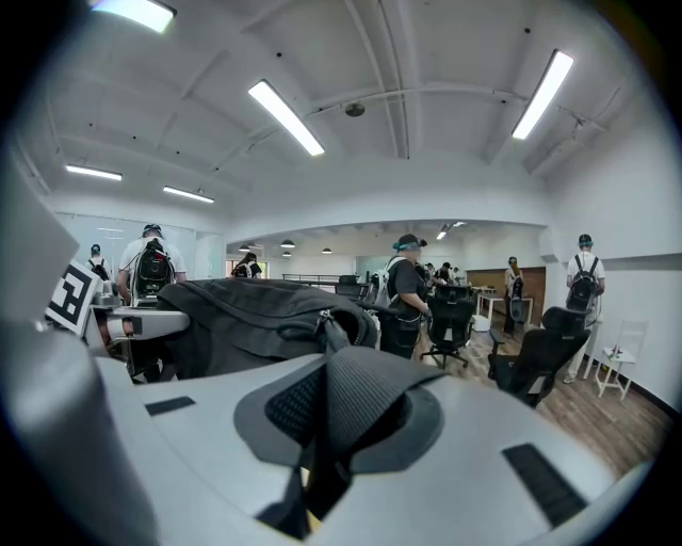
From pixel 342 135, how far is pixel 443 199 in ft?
7.137

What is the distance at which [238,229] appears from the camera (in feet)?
14.190

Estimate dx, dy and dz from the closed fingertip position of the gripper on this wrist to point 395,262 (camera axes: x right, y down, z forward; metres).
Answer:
(0.477, -0.152, 1.303)

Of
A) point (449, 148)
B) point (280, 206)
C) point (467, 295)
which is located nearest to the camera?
point (467, 295)

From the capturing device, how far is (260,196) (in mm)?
3980

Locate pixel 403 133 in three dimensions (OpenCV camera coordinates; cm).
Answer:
(99.9, -235.8, 210.2)

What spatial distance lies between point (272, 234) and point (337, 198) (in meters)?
1.879

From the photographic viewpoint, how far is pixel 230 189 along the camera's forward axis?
3830mm

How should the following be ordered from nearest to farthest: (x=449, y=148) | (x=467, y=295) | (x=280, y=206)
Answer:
(x=467, y=295) < (x=449, y=148) < (x=280, y=206)

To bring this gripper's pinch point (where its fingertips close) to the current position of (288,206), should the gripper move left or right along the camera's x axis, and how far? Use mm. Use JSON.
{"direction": "left", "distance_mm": 1349}

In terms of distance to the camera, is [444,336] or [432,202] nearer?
[444,336]

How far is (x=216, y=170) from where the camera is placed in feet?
9.888

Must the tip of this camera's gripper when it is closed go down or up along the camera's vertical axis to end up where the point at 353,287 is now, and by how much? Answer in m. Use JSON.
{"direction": "down", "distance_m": 0.189}

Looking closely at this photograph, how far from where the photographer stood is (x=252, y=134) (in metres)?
2.241

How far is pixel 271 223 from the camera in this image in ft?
12.521

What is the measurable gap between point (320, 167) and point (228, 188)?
2829 millimetres

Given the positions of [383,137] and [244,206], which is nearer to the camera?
[383,137]

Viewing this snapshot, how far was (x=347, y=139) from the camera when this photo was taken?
8.170 feet

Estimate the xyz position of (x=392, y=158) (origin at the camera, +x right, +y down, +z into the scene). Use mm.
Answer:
(975, -2313, 2736)

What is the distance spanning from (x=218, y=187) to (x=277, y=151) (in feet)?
7.498

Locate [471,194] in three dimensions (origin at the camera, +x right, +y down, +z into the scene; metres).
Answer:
(2.275, -1.414, 2.245)

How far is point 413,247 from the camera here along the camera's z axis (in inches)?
56.05

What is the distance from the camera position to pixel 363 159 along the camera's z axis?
9.646 feet

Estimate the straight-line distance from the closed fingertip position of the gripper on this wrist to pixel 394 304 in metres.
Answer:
1.353

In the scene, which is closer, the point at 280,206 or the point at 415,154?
the point at 415,154

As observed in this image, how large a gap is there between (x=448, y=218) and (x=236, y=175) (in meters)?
5.068

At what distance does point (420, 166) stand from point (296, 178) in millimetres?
2810
